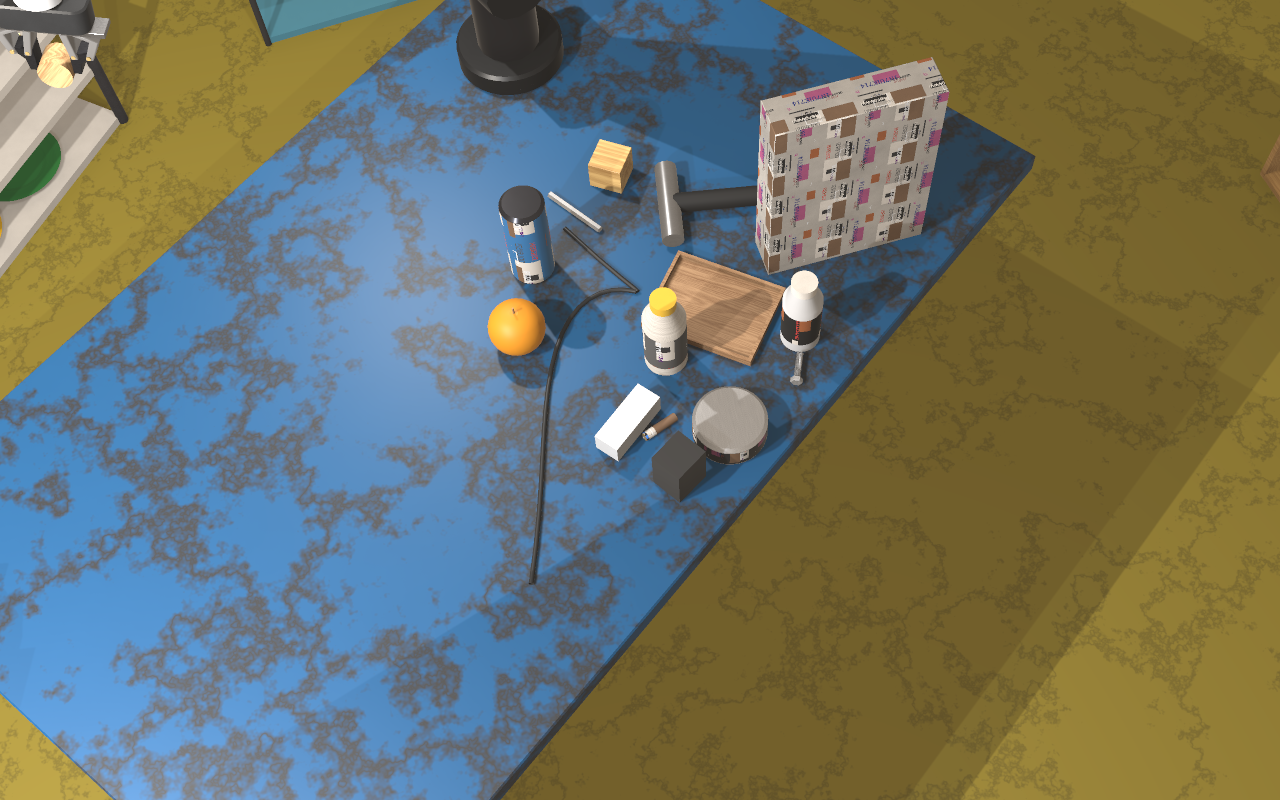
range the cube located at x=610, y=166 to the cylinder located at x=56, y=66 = 0.65m
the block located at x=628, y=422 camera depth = 1.74m
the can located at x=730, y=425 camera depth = 1.73m
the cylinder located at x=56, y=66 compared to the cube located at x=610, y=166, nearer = The cylinder
